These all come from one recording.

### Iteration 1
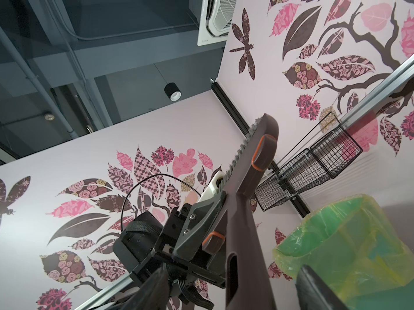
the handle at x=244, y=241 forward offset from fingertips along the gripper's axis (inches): 0.7

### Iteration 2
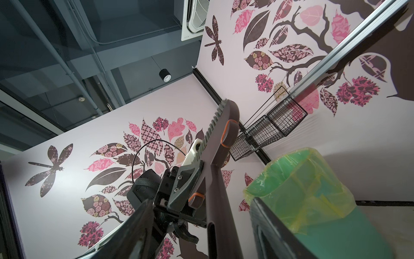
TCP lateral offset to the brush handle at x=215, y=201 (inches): right 0.5
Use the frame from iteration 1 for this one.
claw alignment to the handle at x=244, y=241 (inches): right 0.3, then up 0.1
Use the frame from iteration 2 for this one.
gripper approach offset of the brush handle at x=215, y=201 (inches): 0.7
